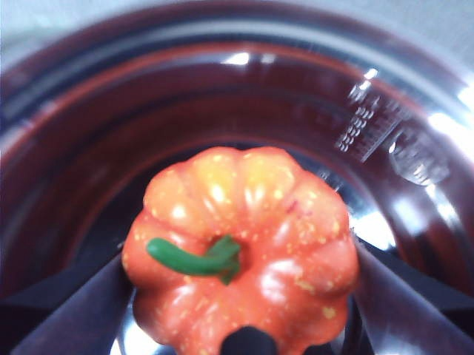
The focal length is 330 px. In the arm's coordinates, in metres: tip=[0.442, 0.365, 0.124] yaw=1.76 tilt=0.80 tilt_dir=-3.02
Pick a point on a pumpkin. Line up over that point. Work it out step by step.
Pumpkin: pixel (244, 245)
Spot straight below the gripper: (242, 240)
Offset right in the picture: about -0.002 m
Offset up in the picture: about -0.008 m
Picture right, in the arm's axes = (cos(yaw), sin(yaw)) = (cos(1.76), sin(1.76)) = (-0.188, 0.982)
Picture up, in the arm's axes = (-sin(yaw), cos(yaw)) = (-0.982, -0.188)
Move = offset right * picture right + offset up * picture up = -0.002 * (-0.188, 0.982) + (-0.008) * (-0.982, -0.188) = (0.008, 0.000) m
New position = tip + move = (0.442, 0.365) + (0.008, 0.000) = (0.450, 0.365) m
Distance to move = sqrt(0.008^2 + 0.000^2) = 0.008 m
Lined up before moving (within 0.02 m)? 0.008 < 0.02, so yes
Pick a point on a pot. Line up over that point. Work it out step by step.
Pot: pixel (223, 82)
Spot straight below the gripper: (242, 240)
Offset right in the picture: about -0.010 m
Offset up in the picture: about 0.082 m
Picture right, in the arm's axes = (cos(yaw), sin(yaw)) = (cos(1.76), sin(1.76)) = (-0.188, 0.982)
Picture up, in the arm's axes = (-sin(yaw), cos(yaw)) = (-0.982, -0.188)
Move = offset right * picture right + offset up * picture up = -0.010 * (-0.188, 0.982) + 0.082 * (-0.982, -0.188) = (-0.079, -0.025) m
New position = tip + move = (0.442, 0.365) + (-0.079, -0.025) = (0.363, 0.340) m
Distance to move = sqrt((-0.079)^2 + (-0.025)^2) = 0.083 m
Lined up before moving (within 0.02 m)? 0.083 >= 0.02, so no
